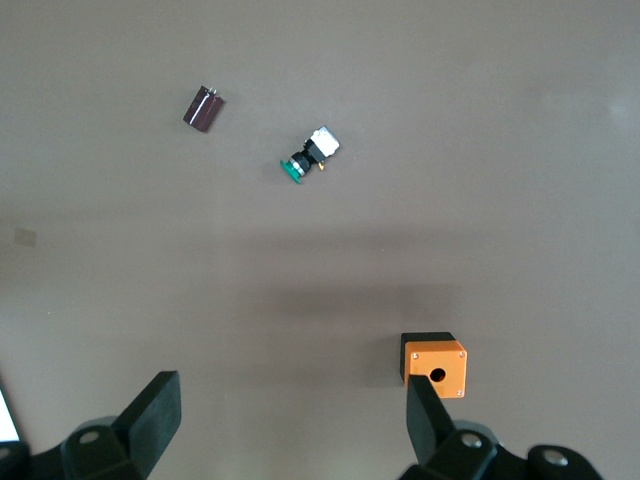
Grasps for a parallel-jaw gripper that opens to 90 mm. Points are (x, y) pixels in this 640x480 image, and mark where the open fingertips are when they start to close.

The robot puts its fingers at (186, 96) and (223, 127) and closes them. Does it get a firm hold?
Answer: Yes

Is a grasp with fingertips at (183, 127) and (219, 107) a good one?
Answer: No

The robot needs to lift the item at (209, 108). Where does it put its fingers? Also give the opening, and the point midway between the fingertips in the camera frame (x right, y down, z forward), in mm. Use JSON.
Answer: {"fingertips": [[188, 100], [221, 121]], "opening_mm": 51, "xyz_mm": [-156, -174, 513]}

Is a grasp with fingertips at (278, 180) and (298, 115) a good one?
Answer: No

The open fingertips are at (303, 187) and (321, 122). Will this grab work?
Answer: Yes

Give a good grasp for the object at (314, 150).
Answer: [[296, 139], [327, 174]]

